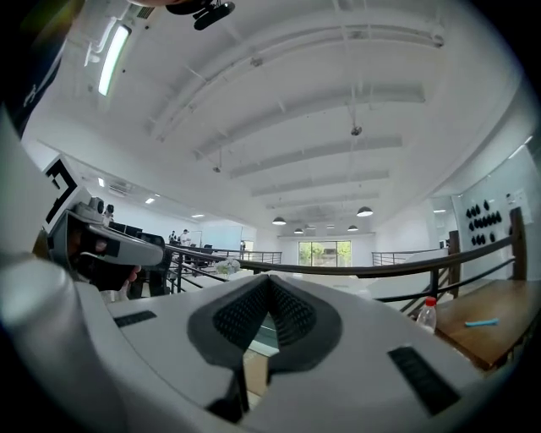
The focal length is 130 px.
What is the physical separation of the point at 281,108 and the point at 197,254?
2.83 m

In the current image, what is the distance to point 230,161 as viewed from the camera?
360.8cm

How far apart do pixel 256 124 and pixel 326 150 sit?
1833 millimetres

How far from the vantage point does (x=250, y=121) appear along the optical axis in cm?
229.2

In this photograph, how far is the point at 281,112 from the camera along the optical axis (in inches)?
82.25

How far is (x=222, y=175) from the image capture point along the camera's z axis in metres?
4.23

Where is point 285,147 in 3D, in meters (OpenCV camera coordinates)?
(0.366, -1.696, 3.042)

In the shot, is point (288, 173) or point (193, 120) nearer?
point (193, 120)

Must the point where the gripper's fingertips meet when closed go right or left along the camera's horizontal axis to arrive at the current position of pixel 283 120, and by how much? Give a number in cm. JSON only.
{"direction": "right", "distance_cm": 24.8}

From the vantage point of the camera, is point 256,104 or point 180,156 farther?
point 180,156

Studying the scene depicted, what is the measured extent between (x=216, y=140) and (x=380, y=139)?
12.942ft

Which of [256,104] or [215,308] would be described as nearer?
[215,308]

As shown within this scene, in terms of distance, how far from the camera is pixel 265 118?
87.84 inches

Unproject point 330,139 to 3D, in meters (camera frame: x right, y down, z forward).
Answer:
(1.406, -1.749, 2.577)

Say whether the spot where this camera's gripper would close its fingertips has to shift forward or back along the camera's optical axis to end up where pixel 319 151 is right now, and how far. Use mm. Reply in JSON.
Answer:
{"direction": "forward", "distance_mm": 2876}

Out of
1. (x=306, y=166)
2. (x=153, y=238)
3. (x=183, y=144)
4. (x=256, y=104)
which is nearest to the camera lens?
(x=153, y=238)

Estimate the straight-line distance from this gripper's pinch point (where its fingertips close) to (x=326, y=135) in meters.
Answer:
3.29

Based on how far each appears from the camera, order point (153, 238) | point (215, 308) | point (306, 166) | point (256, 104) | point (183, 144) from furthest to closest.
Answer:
point (306, 166) → point (183, 144) → point (256, 104) → point (153, 238) → point (215, 308)

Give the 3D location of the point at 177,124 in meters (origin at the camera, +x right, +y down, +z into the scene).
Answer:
(-2.029, -1.920, 2.037)

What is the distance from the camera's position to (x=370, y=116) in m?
1.73

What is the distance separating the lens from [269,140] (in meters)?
2.84

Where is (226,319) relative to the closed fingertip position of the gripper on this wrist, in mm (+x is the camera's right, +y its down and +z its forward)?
(-19, 9, -47)

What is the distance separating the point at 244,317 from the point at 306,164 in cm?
385.3

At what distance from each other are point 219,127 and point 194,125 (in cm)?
56.7

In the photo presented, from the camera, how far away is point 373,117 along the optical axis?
172.2 centimetres

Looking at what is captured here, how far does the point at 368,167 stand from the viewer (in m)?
3.06

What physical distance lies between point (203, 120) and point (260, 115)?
4.033 ft
